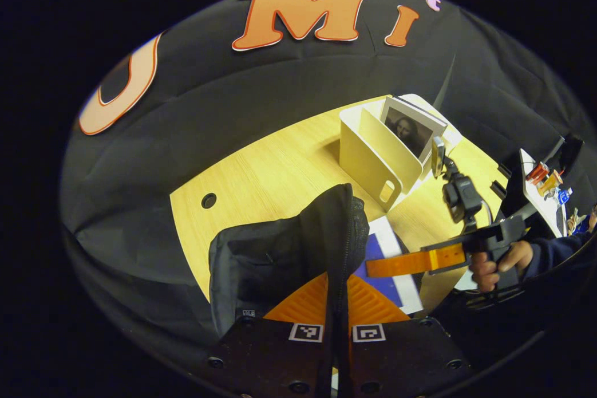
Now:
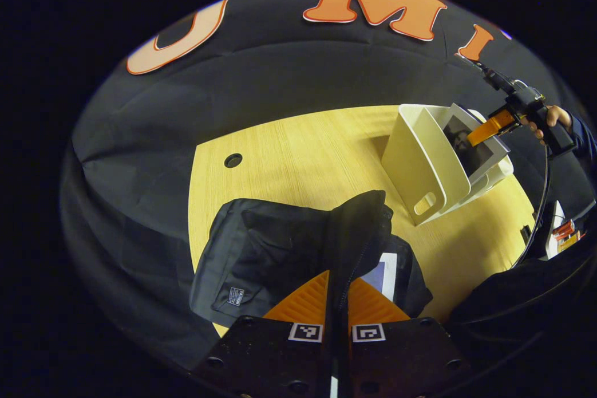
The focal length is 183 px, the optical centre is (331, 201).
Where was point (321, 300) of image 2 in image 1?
on the gripper
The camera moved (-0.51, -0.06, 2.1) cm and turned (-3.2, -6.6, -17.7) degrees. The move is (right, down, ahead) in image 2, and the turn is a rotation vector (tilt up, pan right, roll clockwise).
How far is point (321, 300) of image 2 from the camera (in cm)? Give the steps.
Match in image 1: it moves with the camera, so can't triangulate
Depth ≈ 8.5 cm
